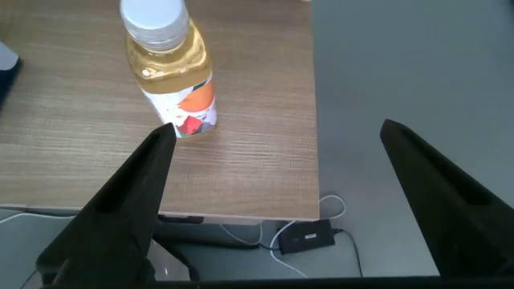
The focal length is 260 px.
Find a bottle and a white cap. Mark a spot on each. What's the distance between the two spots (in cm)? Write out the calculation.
Bottle: pixel (169, 55), depth ≈ 17.4 cm
White cap: pixel (156, 18), depth ≈ 15.2 cm
Difference in the image plane ≈ 1.4 cm
Depth difference = 17.4 - 15.2 = 2.2 cm
Straight-line distance = sqrt(difference in the image plane^2 + depth difference^2) = sqrt(1.4^2 + 2.2^2) = 2.6 cm
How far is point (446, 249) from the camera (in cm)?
7.8
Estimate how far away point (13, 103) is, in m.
0.32
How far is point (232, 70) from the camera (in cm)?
37.2
